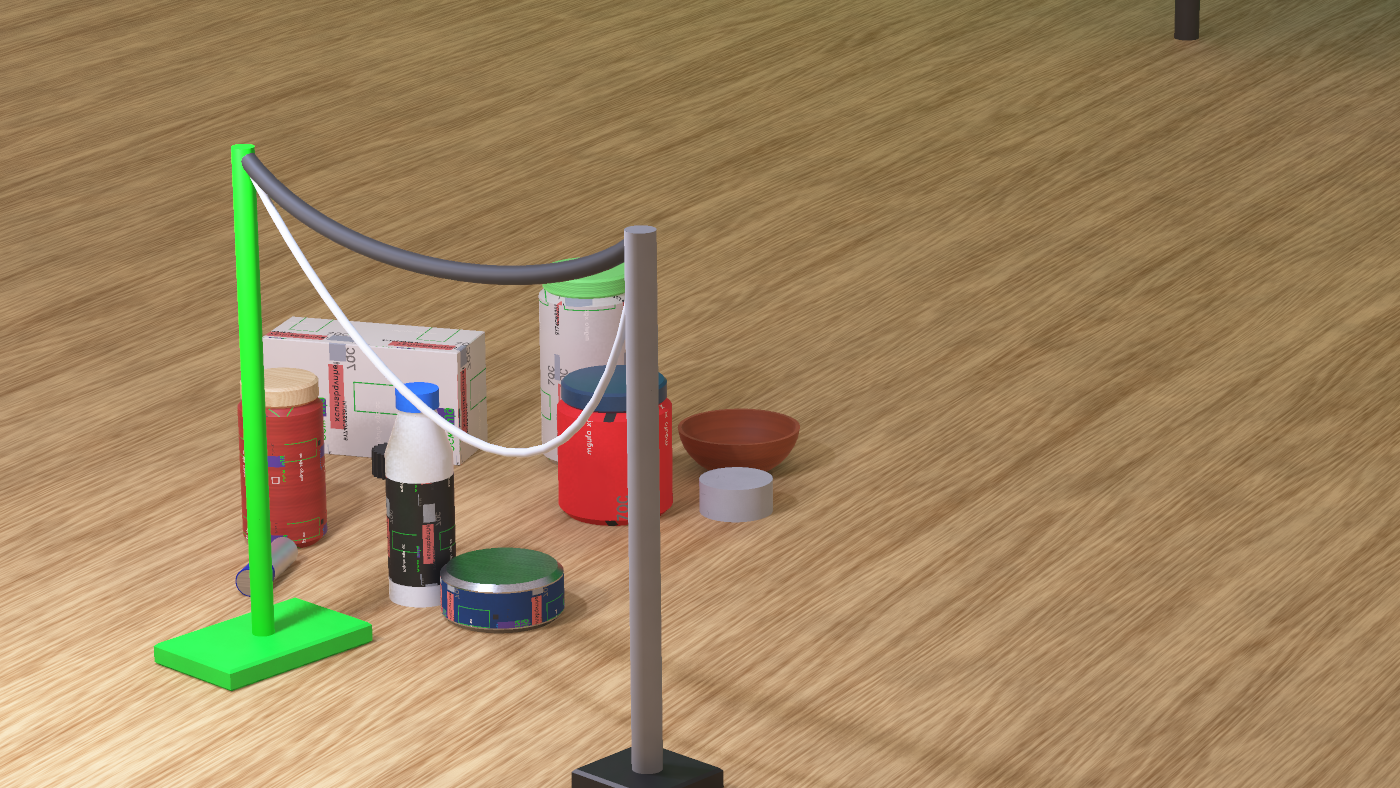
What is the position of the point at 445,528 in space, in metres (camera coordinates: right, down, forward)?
(-0.176, 0.093, 2.791)

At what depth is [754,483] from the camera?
117.12 inches

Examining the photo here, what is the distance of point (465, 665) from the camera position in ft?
8.825

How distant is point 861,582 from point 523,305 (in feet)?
2.542

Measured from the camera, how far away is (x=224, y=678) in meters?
2.647

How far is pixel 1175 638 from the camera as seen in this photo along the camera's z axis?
272.7 cm

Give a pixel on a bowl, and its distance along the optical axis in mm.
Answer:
[739, 438], 3118 mm

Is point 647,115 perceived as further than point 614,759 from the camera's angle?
Yes

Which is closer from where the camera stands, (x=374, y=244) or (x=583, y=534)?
(x=374, y=244)

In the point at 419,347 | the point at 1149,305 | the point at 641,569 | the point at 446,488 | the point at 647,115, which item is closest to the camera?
the point at 641,569

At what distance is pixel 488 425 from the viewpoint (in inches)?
126.03

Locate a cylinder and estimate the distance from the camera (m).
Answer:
(736, 494), 2.962 m

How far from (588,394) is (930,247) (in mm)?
842

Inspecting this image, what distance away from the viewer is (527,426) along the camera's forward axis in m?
3.198

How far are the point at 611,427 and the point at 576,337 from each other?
140mm

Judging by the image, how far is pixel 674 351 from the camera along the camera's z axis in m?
3.396

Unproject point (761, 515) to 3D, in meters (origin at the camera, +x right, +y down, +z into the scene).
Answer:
(0.045, 0.089, 2.974)

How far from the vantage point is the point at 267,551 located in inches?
105.82

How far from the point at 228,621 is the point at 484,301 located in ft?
2.826
